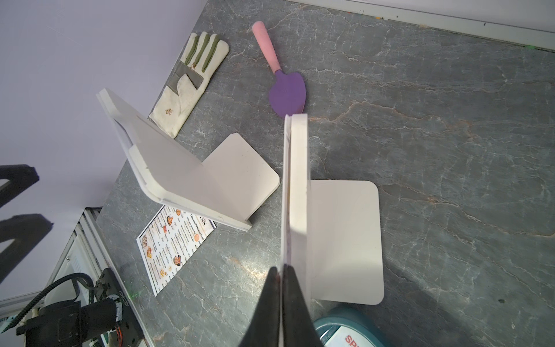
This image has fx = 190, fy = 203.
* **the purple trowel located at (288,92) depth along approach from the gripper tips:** 0.315 m
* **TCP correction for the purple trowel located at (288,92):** right 0.014 m; up 0.046 m
